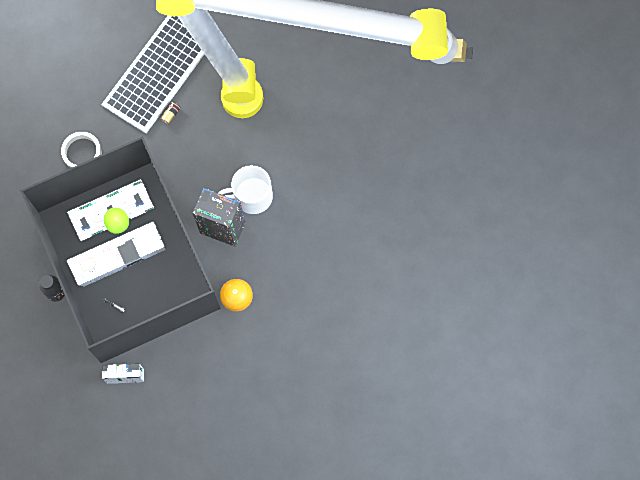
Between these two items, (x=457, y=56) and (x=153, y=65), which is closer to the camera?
(x=457, y=56)

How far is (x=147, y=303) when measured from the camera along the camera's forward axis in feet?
10.68

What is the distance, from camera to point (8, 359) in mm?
3228

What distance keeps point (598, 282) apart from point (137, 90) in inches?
46.53

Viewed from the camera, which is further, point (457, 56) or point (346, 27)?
point (457, 56)

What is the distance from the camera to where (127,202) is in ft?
10.64

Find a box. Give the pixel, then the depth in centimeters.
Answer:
(219,217), 313.3 centimeters

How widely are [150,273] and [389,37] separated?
0.82m

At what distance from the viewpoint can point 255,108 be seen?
10.981ft

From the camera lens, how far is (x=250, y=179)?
10.921 feet

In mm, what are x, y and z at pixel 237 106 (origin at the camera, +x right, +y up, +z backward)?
(-196, 317, -3346)

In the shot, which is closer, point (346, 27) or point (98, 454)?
point (346, 27)

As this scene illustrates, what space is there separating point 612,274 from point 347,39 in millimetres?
850

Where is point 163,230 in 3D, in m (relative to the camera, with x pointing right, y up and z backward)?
(-0.367, 0.022, -3.300)

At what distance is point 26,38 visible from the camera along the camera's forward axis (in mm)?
3443

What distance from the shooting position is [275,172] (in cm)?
333.7

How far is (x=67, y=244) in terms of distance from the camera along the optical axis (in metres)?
3.30

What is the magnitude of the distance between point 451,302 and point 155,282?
687 millimetres
